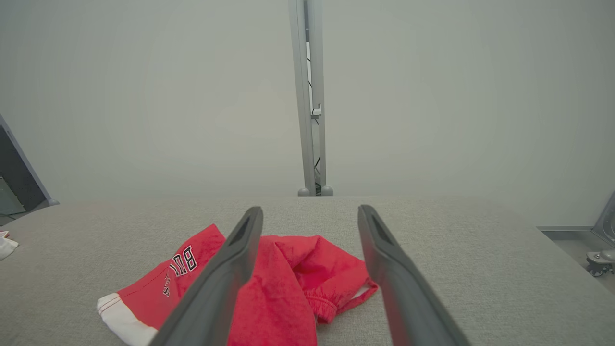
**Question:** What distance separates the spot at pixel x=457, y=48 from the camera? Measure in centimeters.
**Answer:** 56.9

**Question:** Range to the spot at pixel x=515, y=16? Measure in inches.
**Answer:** 20.6

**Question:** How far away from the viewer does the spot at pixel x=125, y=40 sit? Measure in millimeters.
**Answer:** 611

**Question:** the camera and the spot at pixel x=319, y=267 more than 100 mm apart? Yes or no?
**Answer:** yes

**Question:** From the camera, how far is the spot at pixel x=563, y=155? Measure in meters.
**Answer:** 0.654

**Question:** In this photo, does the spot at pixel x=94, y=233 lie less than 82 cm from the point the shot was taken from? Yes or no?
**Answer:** yes

